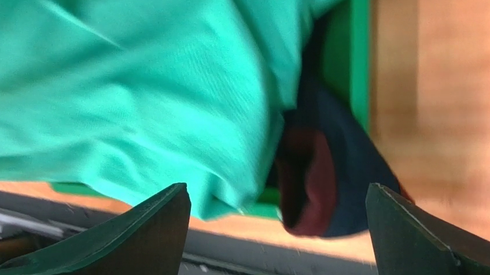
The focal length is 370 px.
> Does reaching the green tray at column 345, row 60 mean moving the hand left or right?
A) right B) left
A) right
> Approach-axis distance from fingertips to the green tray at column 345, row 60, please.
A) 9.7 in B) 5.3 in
B) 5.3 in
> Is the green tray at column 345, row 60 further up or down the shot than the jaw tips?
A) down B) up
B) up
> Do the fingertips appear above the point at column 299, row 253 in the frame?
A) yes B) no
A) yes
